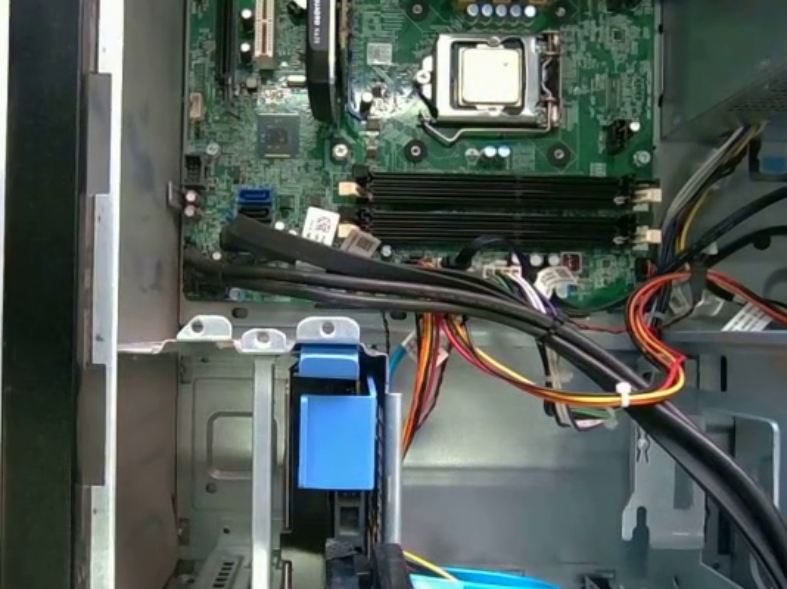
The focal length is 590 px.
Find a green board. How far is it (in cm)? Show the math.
Pixel: (606, 64)
Edge pixels: (202, 112), (652, 112)
Size in the image = 652 − 202 = 450 px
Actual size ≈ 23.8 cm
Distance = focal length × actual size ÷ size in the image = 590 × 23.8 ÷ 450 = 31.2 cm
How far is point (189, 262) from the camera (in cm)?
28.1
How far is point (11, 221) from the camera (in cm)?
14.5
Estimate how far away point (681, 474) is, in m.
0.26
